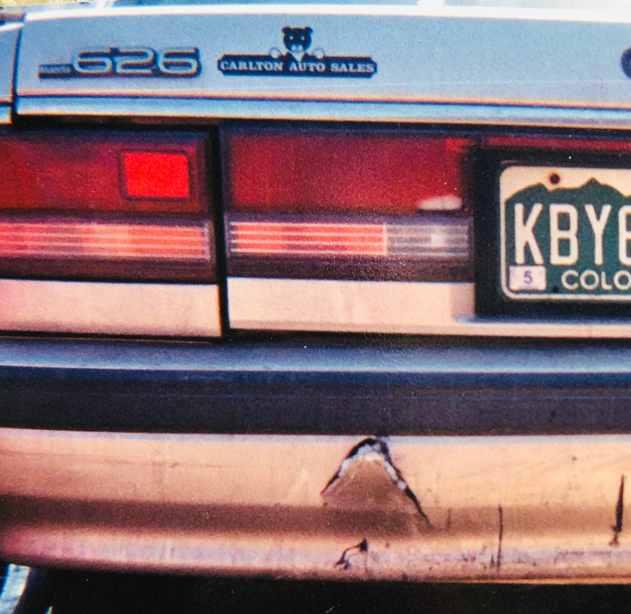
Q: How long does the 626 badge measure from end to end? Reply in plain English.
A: Lengthwise, the 626 badge comes in at around 0.173 meters.
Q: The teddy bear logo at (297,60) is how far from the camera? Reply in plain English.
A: Seen from the camera, the teddy bear logo at (297,60) lies at a depth of 1.036 meters.
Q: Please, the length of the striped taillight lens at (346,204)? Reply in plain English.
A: Taking its longest dimension, the striped taillight lens at (346,204) measures about 0.267 meters.
